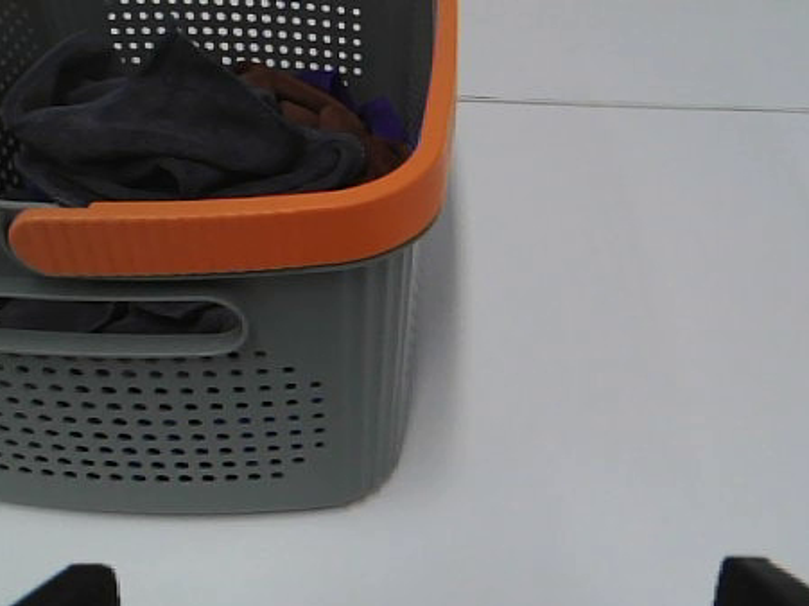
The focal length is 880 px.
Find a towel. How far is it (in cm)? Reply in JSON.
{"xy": [158, 126], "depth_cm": 45.4}
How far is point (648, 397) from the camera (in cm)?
49.7
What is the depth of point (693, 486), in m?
0.456
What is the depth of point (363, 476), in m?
0.422
